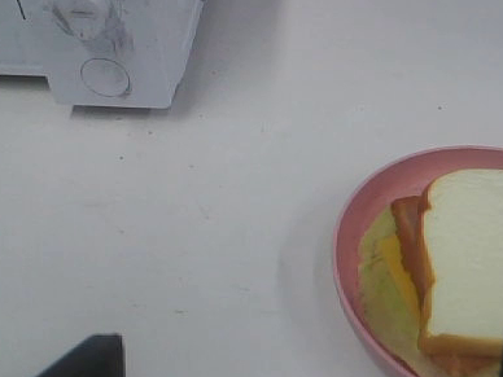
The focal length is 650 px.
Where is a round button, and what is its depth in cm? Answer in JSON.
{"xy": [106, 79], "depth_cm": 51.0}
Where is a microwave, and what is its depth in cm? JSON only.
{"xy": [88, 8], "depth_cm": 44.7}
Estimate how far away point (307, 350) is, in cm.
39.7
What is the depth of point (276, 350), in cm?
39.6
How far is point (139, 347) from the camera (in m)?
0.397
